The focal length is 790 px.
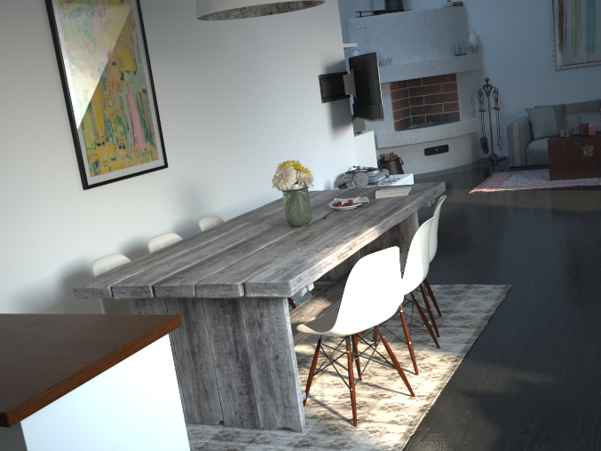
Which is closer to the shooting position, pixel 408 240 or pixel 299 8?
pixel 299 8

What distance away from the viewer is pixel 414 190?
5.10 m

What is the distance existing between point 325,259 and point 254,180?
9.38ft

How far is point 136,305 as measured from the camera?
382 centimetres

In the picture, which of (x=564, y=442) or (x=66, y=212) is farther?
(x=66, y=212)

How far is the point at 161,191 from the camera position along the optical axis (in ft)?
17.0

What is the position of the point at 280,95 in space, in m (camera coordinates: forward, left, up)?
(6.76, 0.17, 1.10)

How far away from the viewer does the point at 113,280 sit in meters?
3.69

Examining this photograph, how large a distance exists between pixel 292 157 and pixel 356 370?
9.95 feet

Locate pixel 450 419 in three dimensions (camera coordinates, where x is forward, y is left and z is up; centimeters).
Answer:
(350, -68, -88)

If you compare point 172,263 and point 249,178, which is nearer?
point 172,263

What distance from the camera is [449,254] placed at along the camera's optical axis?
21.5 ft

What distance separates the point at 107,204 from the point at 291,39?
2934mm

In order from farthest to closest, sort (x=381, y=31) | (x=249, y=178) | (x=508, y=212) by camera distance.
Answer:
1. (x=381, y=31)
2. (x=508, y=212)
3. (x=249, y=178)

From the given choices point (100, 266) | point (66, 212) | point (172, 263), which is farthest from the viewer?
point (66, 212)

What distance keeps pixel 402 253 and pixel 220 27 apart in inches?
90.2

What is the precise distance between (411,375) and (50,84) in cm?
249

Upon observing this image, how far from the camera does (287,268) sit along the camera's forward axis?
135 inches

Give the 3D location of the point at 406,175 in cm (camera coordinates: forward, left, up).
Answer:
(791, -106, 50)

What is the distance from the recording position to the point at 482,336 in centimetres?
449

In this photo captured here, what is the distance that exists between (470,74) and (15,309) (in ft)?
31.1

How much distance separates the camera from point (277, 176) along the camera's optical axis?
169 inches

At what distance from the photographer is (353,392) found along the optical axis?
3.58 m
